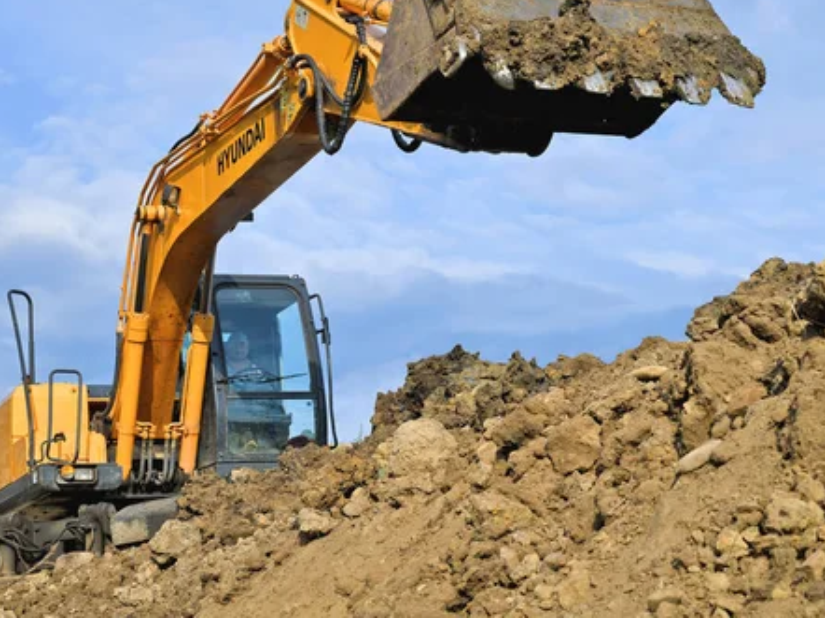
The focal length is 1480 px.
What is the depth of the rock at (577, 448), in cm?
687.1
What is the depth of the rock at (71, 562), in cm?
1051.2
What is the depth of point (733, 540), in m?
5.35
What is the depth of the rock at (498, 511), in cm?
667.2
